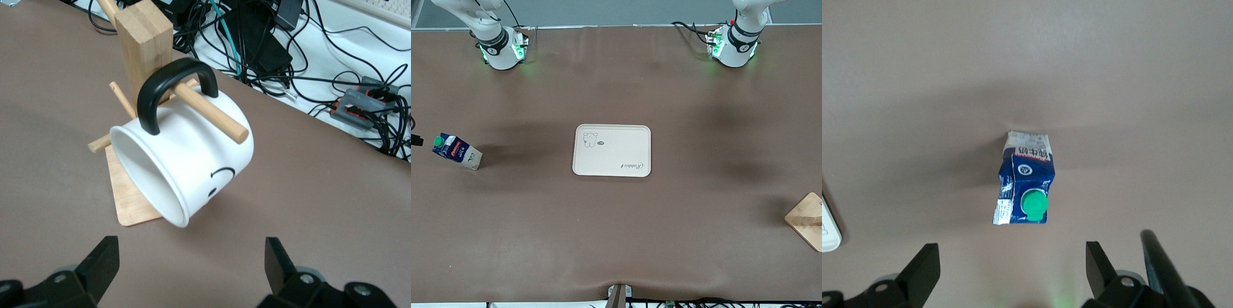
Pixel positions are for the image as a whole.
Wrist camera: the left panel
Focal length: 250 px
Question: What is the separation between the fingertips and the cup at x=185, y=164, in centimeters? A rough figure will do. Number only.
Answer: 6

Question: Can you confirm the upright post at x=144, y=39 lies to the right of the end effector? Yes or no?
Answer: no

